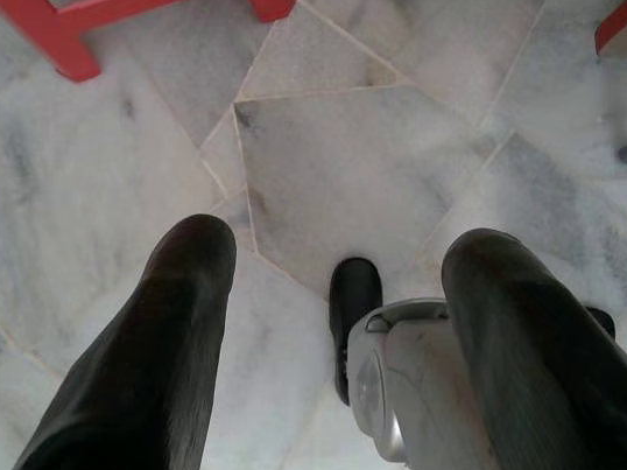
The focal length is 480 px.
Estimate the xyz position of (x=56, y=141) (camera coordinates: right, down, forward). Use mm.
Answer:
(-361, -131, 651)

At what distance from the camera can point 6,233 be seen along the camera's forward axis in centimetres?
65.4

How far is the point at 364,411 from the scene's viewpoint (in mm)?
363

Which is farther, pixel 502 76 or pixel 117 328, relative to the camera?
pixel 502 76

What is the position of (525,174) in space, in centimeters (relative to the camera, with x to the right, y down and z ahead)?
(28.8, -8.3, 64.7)

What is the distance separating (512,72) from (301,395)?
52.8 centimetres

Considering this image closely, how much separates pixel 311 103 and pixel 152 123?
8.76 inches

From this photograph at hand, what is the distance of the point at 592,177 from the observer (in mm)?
645

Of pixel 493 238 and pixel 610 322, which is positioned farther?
pixel 610 322

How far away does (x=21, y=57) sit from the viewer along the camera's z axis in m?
0.65

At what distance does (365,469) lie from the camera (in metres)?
0.65

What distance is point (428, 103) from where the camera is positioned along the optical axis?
2.123 feet

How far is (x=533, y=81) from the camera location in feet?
2.12

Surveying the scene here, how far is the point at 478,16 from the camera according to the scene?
646 mm

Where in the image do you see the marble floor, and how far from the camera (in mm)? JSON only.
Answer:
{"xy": [338, 151], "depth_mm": 648}

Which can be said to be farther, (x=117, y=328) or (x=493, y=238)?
(x=493, y=238)

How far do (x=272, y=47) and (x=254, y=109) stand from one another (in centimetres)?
8.9

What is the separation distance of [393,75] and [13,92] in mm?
532
